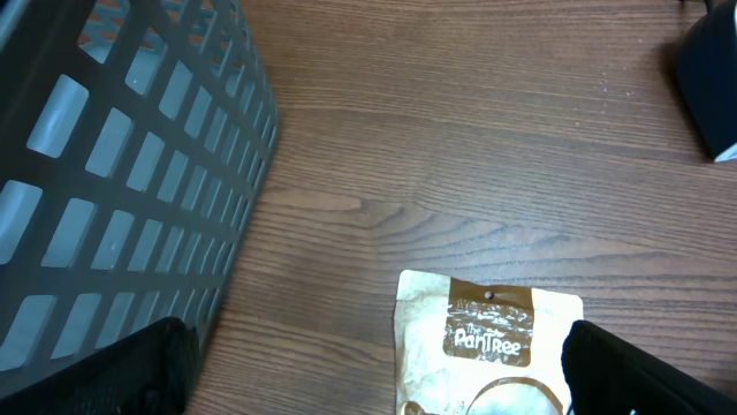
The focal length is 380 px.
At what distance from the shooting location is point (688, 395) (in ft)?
0.197

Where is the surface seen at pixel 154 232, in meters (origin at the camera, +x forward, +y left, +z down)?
(0.197, 0.114, 0.013)

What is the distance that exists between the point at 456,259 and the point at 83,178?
272 mm

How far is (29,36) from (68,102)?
0.023 metres

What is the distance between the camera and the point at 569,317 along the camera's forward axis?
0.311 m

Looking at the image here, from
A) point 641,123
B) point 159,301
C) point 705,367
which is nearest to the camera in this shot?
point 159,301

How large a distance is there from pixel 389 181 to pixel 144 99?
22.4 cm

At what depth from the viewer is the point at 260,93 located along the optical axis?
0.295 meters

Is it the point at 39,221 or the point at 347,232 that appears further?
the point at 347,232

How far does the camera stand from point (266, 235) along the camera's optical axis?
350 mm

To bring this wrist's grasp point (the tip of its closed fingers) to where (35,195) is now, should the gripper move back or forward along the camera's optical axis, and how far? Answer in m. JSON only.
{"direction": "forward", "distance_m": 0.030}

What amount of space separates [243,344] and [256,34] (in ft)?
1.034

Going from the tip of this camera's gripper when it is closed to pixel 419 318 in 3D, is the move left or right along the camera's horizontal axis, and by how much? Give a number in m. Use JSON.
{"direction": "right", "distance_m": 0.044}

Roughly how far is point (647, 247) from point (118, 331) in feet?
1.288

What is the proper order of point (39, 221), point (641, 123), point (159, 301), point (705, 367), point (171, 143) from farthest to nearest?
1. point (641, 123)
2. point (705, 367)
3. point (159, 301)
4. point (171, 143)
5. point (39, 221)

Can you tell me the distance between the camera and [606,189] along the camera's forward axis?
33.5 cm

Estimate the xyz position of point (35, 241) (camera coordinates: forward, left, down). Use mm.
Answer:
(129, 117, 12)

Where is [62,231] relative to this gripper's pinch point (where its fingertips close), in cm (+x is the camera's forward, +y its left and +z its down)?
(4.4, 11.5, -2.5)

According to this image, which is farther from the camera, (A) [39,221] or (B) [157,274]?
(B) [157,274]

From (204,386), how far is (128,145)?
24.8 cm

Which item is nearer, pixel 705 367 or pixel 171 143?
pixel 171 143

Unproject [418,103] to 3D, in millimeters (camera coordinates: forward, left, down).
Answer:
(368, -48, -103)

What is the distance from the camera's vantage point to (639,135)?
1.126 ft

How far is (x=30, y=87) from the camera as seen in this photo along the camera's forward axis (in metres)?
0.115

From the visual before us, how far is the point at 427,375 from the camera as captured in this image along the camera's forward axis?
298mm

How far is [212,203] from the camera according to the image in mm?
255

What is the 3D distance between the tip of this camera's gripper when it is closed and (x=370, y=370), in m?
0.245
